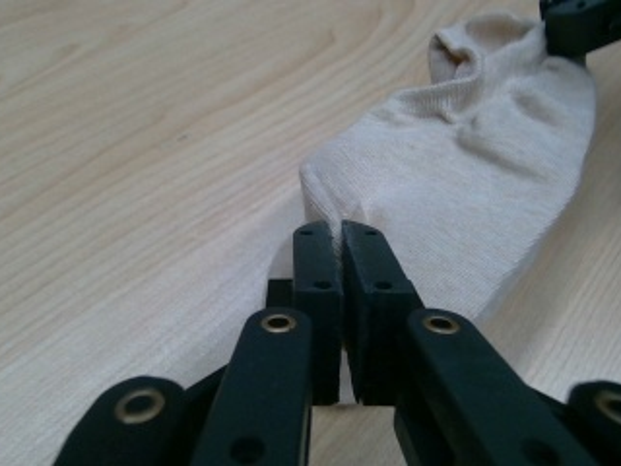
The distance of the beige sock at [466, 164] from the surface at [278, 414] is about 126 millimeters.
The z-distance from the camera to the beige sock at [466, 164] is 153 millimeters.
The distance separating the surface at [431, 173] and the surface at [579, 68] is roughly 84 millimeters.
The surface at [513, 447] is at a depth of 48 millimeters.
